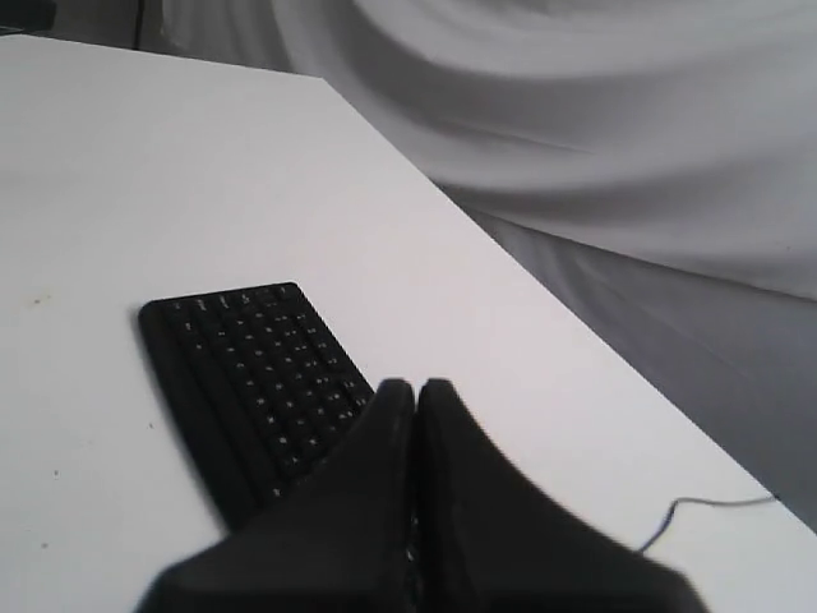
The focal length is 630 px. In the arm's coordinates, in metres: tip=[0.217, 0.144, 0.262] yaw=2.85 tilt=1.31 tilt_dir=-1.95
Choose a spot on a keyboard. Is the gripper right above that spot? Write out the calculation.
Keyboard: pixel (264, 392)
Spot straight below the gripper: below the picture
Gap right in the picture ≈ -0.015 m
Gap up in the picture ≈ 0.256 m
Picture right, in the arm's axes = (cos(yaw), sin(yaw)) = (cos(2.85), sin(2.85)) = (-0.958, 0.287)
Picture up, in the arm's axes = (-sin(yaw), cos(yaw)) = (-0.287, -0.958)
Move = gap right × picture right + gap up × picture up = -0.015 × (-0.958, 0.287) + 0.256 × (-0.287, -0.958) = (-0.059, -0.250) m
Goal = tip + move = (0.217, 0.144) + (-0.059, -0.250) = (0.158, -0.106) m
Length of the move = √((-0.059)² + (-0.250)²) = 0.257 m
Lined up (within 0.02 m)? 0.257 ≥ 0.02, so no
